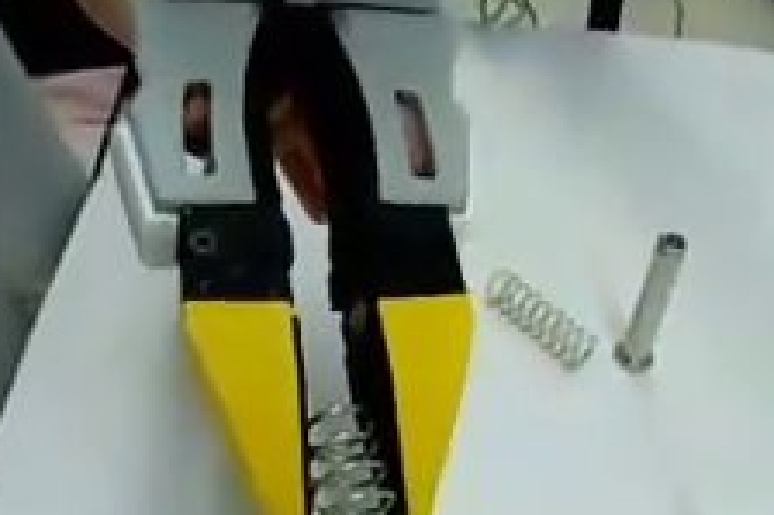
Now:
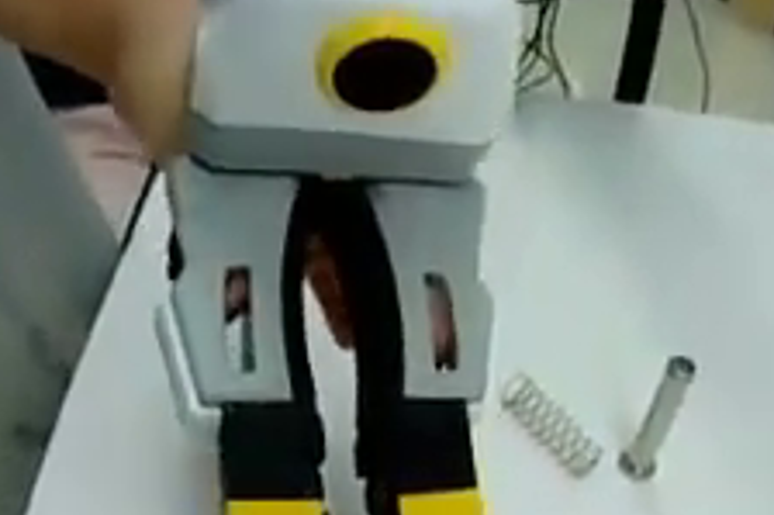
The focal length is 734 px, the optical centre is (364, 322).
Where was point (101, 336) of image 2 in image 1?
[70, 265]
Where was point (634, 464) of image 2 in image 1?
[629, 356]
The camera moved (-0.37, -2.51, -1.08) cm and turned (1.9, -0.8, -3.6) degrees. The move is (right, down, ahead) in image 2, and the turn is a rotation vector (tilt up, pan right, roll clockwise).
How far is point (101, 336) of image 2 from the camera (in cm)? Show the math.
Same point in image 1: (70, 265)
Lens distortion: too large to triangulate
Depth by eye ≈ 33.3 cm
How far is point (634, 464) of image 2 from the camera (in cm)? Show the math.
Same point in image 1: (629, 356)
Lens distortion: too large to triangulate
Depth by eye ≈ 28.4 cm
